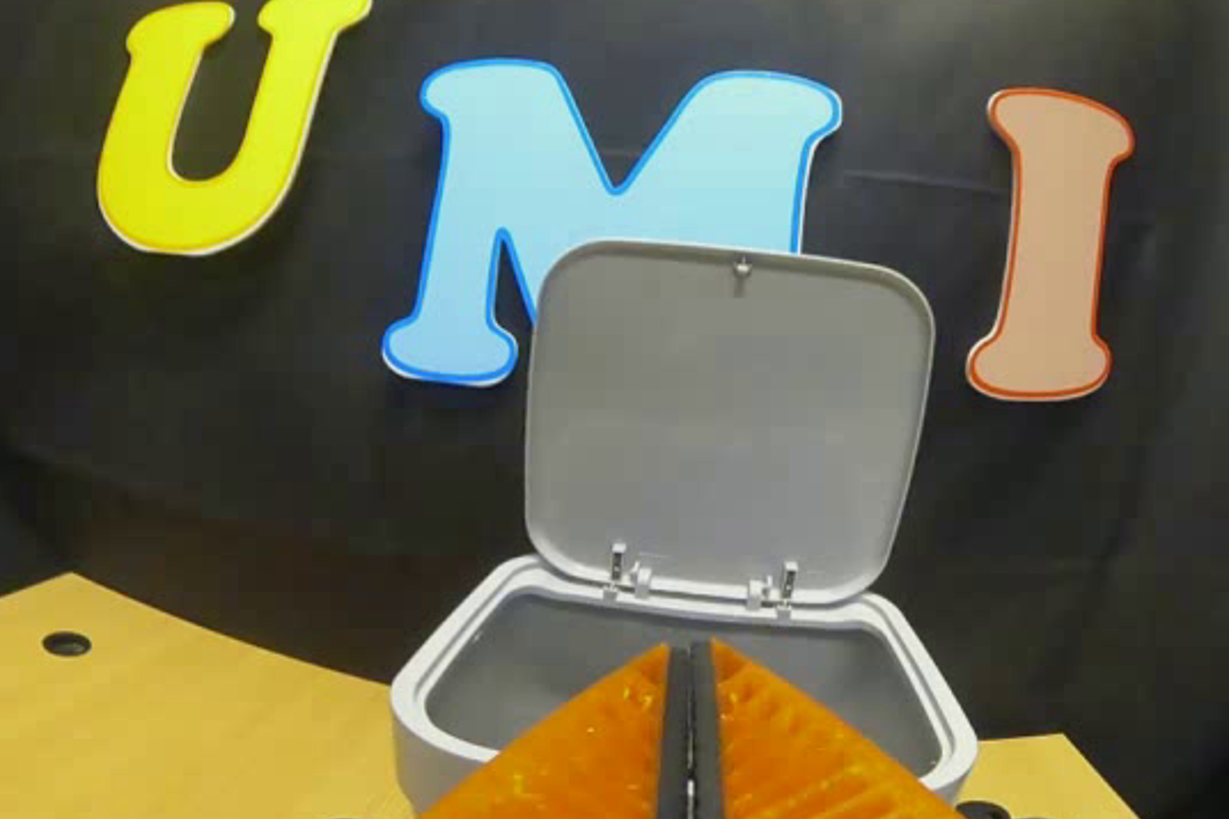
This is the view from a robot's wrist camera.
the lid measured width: 7.3 inches
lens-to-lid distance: 12.9 inches
